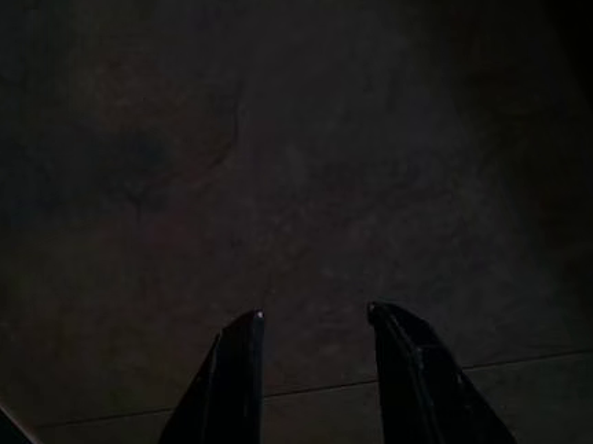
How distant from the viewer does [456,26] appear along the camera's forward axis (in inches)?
7.71

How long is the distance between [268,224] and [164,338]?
101 millimetres

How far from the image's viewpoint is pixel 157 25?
0.770ft

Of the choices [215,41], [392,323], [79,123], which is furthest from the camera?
[79,123]

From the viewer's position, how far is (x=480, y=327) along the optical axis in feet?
0.76

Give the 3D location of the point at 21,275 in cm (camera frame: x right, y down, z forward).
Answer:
(-16.5, 3.2, 32.5)

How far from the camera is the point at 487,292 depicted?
0.23 m

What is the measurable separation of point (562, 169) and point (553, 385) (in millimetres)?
91

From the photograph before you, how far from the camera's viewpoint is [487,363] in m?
0.24

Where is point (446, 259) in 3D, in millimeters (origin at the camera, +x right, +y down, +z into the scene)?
(60, 15, 226)

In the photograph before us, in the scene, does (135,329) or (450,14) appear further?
(135,329)

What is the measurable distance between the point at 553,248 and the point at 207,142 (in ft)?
0.48

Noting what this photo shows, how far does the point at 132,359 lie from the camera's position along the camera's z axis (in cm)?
31.6

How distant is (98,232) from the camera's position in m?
0.29

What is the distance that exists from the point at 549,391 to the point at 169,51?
0.21 metres

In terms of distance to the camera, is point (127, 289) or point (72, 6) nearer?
point (72, 6)

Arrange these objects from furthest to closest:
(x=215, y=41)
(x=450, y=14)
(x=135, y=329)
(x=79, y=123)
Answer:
(x=135, y=329)
(x=79, y=123)
(x=215, y=41)
(x=450, y=14)

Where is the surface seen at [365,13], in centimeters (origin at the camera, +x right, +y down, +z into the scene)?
(2.4, -7.5, 20.5)

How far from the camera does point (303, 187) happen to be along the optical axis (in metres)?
0.24

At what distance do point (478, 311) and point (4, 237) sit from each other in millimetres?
262

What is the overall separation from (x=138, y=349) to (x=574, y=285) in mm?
224

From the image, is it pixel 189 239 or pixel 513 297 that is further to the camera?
pixel 189 239

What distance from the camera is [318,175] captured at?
0.768ft
